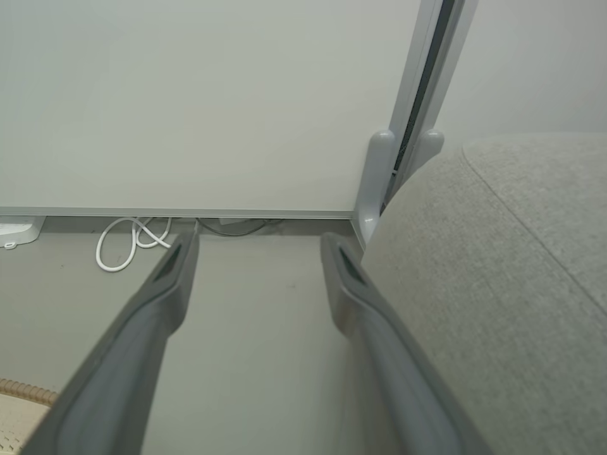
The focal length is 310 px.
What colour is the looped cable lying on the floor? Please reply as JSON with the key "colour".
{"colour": "white"}
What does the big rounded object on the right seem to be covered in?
It seems to be covered in a woven or felt-like fabric.
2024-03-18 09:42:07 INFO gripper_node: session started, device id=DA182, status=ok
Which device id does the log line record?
The log line records the device id DA182.
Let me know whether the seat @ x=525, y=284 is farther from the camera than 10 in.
No
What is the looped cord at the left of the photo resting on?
The floor
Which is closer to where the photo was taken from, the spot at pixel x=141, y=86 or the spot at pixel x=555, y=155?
The spot at pixel x=555, y=155
